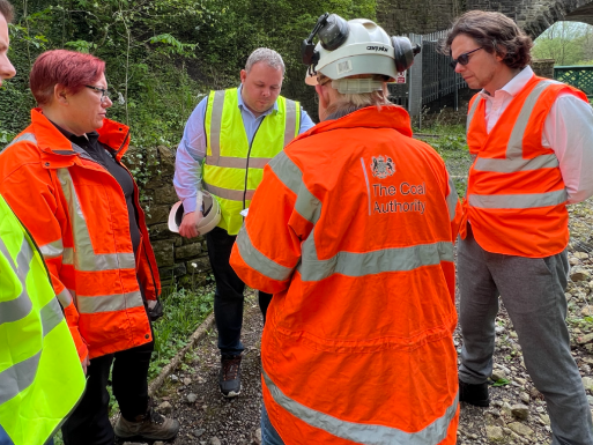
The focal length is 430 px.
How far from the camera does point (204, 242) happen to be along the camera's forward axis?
4.57 meters

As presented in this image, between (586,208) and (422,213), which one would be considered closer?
(422,213)

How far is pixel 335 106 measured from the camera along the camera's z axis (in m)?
1.45

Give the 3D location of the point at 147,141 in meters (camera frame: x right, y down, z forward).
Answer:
(-1.58, -0.86, 4.51)

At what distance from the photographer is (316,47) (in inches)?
59.8

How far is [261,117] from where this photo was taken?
2784 mm

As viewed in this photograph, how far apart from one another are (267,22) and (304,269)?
8630mm

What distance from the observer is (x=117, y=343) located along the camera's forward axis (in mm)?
1887

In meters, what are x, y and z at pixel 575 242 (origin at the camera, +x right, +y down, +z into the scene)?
(3.18, 0.22, 5.08)

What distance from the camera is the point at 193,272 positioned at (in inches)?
179

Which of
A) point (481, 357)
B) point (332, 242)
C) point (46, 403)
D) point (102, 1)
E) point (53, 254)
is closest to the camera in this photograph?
point (46, 403)

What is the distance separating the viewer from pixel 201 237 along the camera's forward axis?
14.8ft

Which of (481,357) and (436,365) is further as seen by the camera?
(481,357)

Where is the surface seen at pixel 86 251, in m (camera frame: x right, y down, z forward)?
(-0.86, 0.12, 1.74)

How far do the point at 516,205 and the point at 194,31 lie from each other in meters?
7.78

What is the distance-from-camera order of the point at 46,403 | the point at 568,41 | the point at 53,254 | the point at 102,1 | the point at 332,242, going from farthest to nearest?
1. the point at 568,41
2. the point at 102,1
3. the point at 53,254
4. the point at 332,242
5. the point at 46,403

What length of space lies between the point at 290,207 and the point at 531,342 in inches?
60.5

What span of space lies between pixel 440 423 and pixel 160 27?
8.11 metres

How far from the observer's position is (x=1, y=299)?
2.93ft

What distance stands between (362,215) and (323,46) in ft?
1.96

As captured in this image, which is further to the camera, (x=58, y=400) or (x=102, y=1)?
(x=102, y=1)

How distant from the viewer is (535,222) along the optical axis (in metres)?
2.11

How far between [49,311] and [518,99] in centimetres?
214
